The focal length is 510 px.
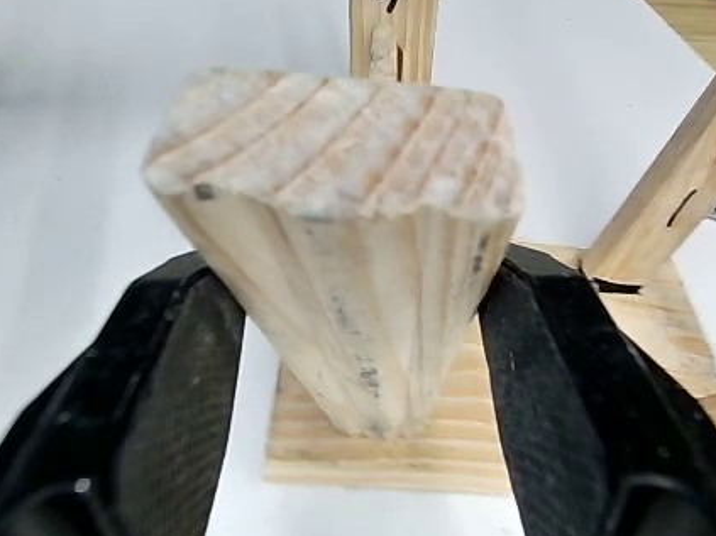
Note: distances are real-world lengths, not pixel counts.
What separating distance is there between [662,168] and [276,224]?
0.222m

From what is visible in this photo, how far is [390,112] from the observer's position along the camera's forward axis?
73 millimetres

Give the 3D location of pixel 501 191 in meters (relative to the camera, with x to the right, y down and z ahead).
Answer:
(0.018, -0.010, 0.065)

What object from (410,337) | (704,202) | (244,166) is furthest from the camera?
(704,202)

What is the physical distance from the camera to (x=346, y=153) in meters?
0.068

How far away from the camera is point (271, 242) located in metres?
0.069

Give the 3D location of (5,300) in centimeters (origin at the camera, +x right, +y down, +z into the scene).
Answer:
(-18.9, 1.7, 27.5)

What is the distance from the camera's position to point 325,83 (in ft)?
0.253

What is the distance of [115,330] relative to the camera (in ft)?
0.219

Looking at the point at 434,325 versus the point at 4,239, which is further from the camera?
the point at 4,239

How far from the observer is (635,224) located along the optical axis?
254mm

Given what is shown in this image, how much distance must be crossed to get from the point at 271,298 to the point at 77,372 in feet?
0.096

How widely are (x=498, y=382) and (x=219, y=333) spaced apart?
46mm

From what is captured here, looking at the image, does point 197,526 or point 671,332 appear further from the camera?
point 671,332

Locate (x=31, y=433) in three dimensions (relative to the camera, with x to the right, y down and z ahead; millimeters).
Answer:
(-37, 19, 60)

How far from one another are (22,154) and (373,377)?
0.330 meters

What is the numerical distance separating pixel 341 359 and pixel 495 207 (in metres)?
0.051

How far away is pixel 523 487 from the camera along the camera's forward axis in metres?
0.076

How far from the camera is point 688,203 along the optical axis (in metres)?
0.237

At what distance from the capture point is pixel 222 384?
8.3 cm

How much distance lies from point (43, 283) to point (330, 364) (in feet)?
0.800

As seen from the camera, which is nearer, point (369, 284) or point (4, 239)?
point (369, 284)

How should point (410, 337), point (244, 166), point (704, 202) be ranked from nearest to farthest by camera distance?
point (244, 166) → point (410, 337) → point (704, 202)
